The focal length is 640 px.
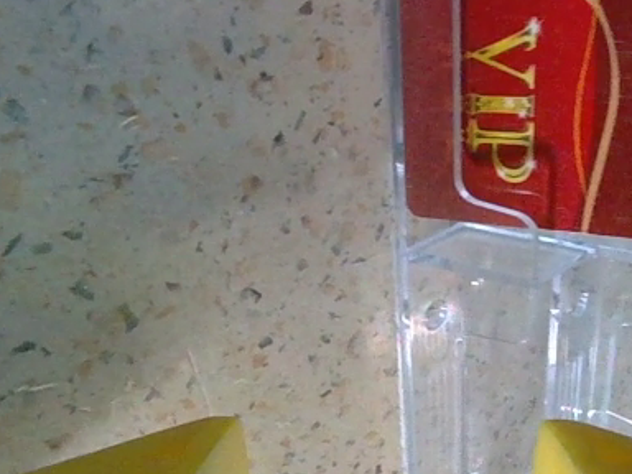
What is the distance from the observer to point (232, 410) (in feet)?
0.388

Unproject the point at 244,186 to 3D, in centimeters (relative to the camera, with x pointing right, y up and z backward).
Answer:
(-1.2, 0.8, -10.7)

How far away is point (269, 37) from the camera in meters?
0.103

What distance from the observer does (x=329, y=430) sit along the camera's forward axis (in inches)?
5.38

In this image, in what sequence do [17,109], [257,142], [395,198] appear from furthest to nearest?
[395,198] → [257,142] → [17,109]

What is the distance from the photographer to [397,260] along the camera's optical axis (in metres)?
0.137

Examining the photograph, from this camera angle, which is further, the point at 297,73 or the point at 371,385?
the point at 371,385

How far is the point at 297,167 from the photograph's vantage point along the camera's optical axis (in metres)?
0.113

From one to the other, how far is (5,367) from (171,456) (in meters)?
0.028

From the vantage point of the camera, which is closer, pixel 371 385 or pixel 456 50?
pixel 456 50

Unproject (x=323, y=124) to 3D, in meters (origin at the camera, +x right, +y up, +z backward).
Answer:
(0.001, 0.020, -0.114)

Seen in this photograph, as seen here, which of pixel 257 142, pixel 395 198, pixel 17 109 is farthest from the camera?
pixel 395 198

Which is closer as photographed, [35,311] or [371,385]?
[35,311]

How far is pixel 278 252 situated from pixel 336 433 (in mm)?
47

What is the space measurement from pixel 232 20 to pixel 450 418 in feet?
0.377

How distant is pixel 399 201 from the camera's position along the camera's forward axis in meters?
0.132

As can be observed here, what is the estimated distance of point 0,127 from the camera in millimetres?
83

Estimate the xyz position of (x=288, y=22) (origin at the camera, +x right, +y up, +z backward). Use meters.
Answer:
(-0.004, 0.035, -0.104)

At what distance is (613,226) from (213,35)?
0.249ft

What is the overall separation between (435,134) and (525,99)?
1.9cm

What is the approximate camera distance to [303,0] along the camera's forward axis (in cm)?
10.5

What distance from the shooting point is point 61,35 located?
8.4 cm
